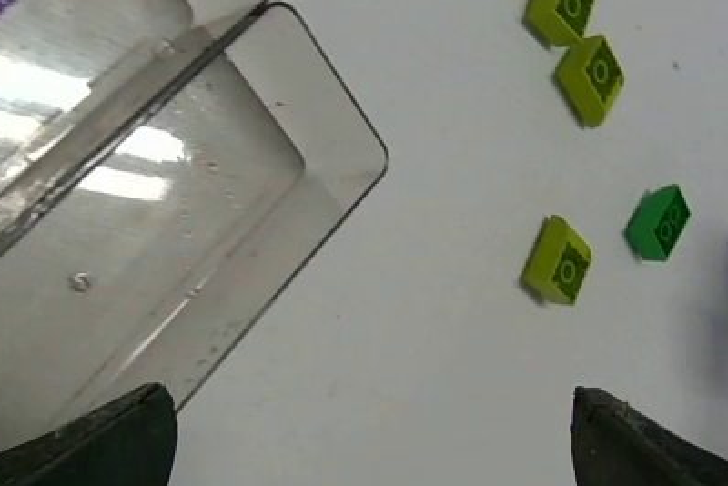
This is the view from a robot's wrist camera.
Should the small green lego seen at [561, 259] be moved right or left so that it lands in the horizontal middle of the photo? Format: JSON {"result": "left"}
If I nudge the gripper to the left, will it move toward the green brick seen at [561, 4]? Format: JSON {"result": false}
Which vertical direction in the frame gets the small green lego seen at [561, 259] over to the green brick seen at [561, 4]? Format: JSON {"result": "up"}
